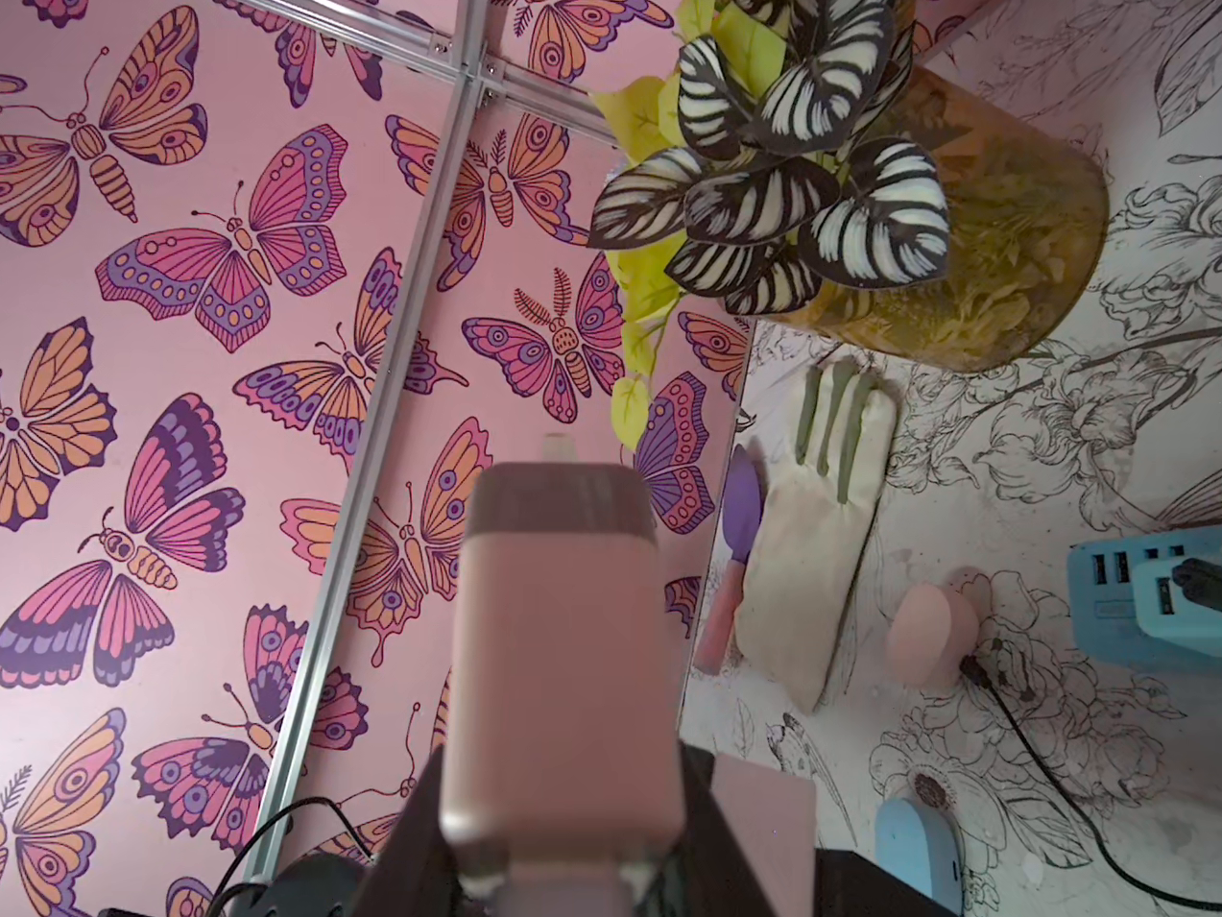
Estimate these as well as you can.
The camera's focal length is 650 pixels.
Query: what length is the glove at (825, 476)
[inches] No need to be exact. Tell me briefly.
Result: Approximately 10 inches.
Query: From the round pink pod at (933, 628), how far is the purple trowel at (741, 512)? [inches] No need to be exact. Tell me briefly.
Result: Estimated: 11 inches.
